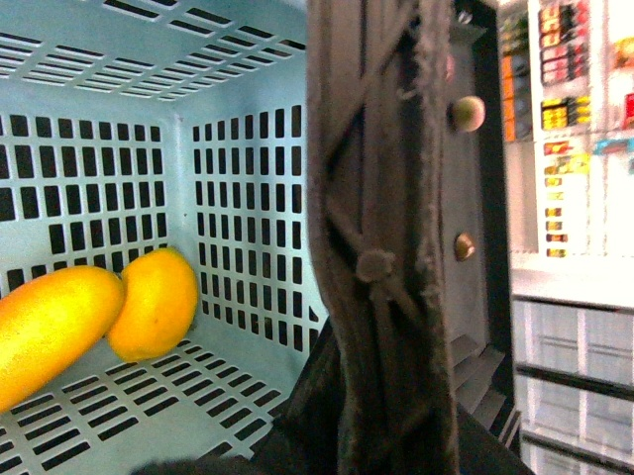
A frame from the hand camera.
Q: how far is the spot at pixel (x=24, y=81) from the spot at pixel (x=35, y=128) in real life
[a] 0.03 m [b] 0.05 m
A: a
Q: From this vantage point, how far off is the spot at pixel (x=156, y=59)?
[a] 0.22 m [b] 0.36 m
A: a
Q: What is the distance between the camera and the spot at pixel (x=24, y=81)?
[a] 0.24 m [b] 0.46 m [c] 0.88 m
A: a
